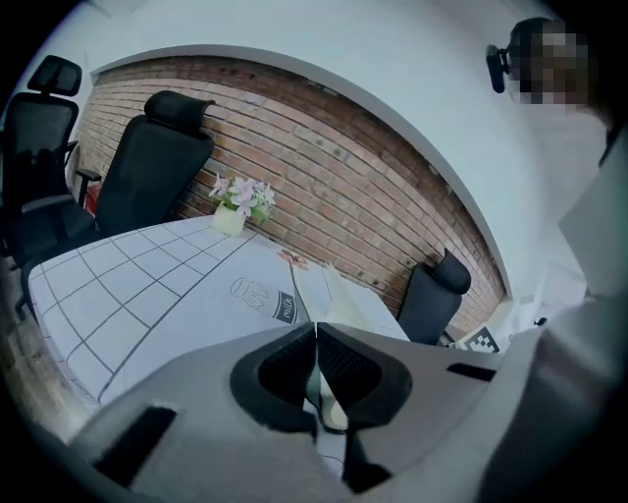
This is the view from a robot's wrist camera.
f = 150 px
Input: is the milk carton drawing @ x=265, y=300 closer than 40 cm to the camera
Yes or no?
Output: yes
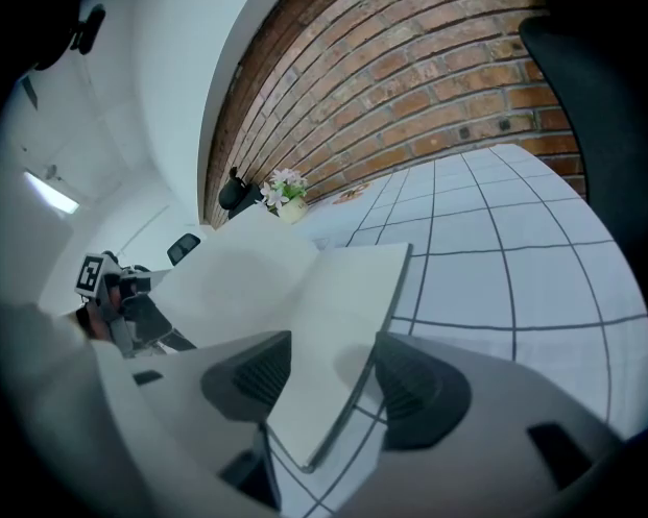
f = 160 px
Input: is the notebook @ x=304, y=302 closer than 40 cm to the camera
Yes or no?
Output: yes
